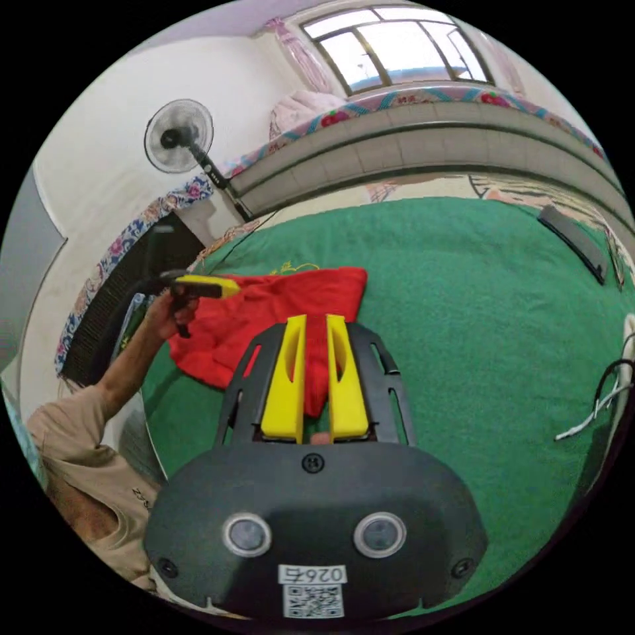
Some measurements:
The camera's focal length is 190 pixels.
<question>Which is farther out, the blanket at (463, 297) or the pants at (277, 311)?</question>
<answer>The pants</answer>
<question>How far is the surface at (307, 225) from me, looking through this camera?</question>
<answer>About 51.7 cm</answer>
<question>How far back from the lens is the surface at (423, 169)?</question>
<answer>About 71.3 cm</answer>
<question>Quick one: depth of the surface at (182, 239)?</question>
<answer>About 111.7 cm</answer>
